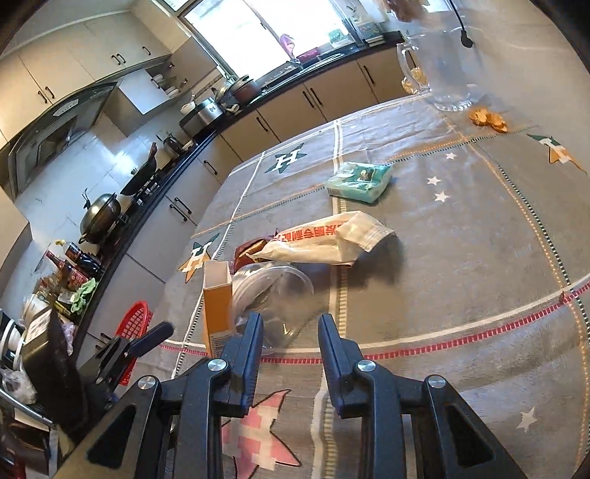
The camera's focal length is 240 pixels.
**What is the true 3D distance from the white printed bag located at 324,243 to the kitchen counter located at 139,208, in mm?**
1225 mm.

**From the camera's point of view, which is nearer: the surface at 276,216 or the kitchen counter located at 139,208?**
The surface at 276,216.

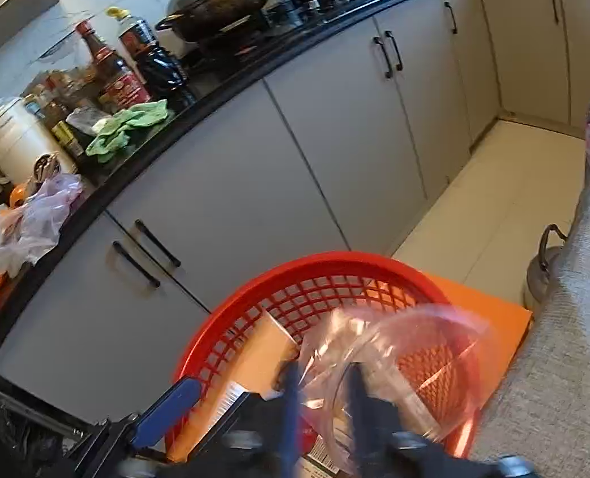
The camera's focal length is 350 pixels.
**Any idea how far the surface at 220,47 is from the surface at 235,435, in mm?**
998 mm.

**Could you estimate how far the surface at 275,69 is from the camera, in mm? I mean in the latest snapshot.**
661 mm.

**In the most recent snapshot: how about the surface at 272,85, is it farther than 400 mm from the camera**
Yes.

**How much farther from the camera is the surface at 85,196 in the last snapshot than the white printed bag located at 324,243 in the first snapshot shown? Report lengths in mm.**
321 mm.

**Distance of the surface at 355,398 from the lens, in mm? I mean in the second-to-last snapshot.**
62 mm.

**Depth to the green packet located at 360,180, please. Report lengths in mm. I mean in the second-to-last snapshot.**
272 mm.

